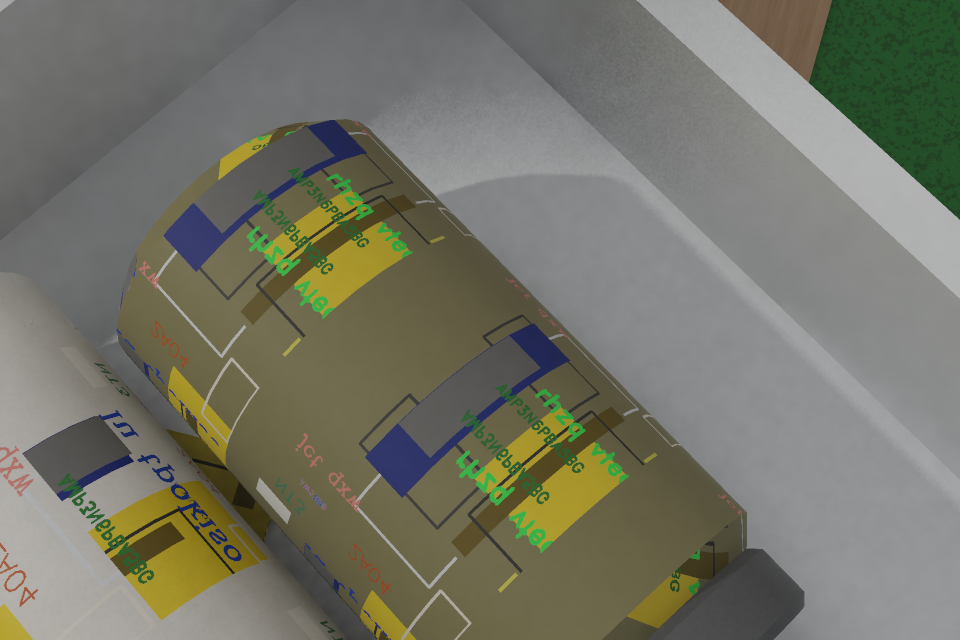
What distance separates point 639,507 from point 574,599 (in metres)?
0.02

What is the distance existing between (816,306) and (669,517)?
0.266 ft

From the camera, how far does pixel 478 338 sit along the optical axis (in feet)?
0.94

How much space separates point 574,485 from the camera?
27.4 centimetres

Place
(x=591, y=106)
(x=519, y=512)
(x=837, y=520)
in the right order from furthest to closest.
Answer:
(x=591, y=106), (x=837, y=520), (x=519, y=512)

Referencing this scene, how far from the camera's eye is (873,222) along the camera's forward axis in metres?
0.28

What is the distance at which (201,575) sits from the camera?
28.2 cm

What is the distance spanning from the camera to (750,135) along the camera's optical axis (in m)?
0.30

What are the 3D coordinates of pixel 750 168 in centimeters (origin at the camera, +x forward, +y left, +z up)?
(31.1, -5.5, 3.1)

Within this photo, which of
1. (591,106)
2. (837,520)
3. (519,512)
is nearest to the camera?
(519,512)

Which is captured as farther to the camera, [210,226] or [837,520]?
[837,520]

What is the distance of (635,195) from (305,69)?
0.09m

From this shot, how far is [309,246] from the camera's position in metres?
0.29

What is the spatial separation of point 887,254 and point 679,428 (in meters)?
0.07

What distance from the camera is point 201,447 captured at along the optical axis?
348mm

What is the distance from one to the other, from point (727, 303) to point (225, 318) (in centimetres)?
12.3

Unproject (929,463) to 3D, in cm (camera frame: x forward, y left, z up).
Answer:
(34.1, -9.9, -3.2)

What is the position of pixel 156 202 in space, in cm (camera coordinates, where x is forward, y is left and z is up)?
(36.7, 7.7, 2.8)

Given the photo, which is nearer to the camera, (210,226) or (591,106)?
(210,226)

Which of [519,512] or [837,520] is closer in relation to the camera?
[519,512]

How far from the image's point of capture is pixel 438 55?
37.6 centimetres

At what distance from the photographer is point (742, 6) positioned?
1.248ft

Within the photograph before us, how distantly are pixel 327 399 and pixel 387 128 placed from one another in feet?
0.35
